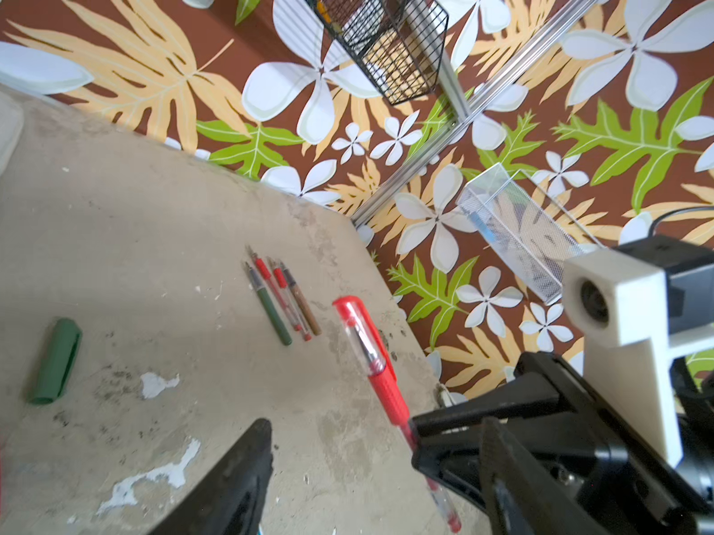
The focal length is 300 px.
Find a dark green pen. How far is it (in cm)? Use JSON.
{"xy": [257, 283], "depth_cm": 40.9}
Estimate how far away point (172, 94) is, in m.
0.424
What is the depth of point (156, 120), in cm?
44.0
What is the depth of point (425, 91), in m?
0.612
